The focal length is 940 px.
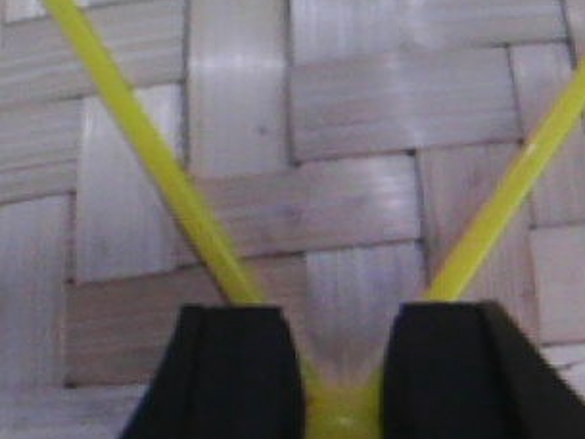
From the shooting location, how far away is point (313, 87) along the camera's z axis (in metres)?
0.138

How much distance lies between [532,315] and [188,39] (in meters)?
0.065

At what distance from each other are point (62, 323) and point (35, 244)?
0.012m

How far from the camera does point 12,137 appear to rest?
0.144 m

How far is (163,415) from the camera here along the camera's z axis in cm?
9.0

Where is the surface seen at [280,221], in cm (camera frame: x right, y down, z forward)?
(-0.2, 0.0, 13.6)

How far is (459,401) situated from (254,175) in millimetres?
54

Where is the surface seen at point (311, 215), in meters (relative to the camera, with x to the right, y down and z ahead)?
(0.003, -0.001, 0.136)

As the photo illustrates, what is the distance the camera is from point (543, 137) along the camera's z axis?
13.6 centimetres

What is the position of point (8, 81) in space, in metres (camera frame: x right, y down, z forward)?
(-0.044, -0.021, 0.146)

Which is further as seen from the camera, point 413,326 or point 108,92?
point 108,92

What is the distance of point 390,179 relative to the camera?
136mm

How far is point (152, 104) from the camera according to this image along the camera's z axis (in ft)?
0.466

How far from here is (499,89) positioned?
0.138m

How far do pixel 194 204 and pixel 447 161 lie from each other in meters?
0.037

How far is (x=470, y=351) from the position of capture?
10.2 centimetres

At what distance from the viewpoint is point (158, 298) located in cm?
13.8

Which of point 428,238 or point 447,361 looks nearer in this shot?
point 447,361

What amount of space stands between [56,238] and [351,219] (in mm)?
43

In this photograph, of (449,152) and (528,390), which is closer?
(528,390)
